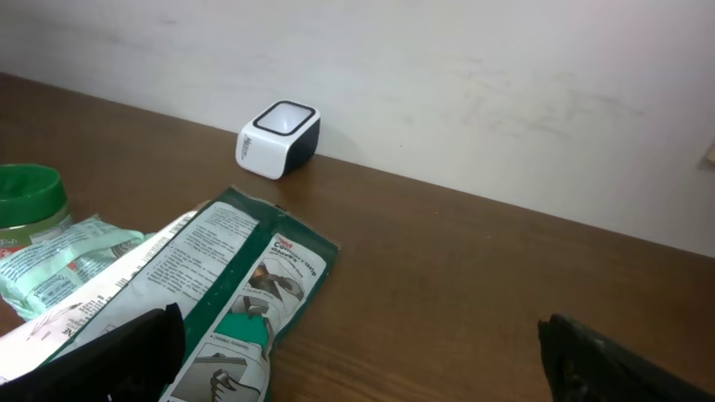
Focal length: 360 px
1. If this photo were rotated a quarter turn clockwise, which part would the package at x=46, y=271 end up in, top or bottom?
top
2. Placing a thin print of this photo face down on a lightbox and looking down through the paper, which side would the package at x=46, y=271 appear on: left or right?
right
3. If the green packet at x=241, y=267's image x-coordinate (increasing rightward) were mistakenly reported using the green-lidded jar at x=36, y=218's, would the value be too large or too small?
too small
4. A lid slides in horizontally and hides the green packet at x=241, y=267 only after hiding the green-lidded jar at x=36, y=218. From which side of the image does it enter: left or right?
left
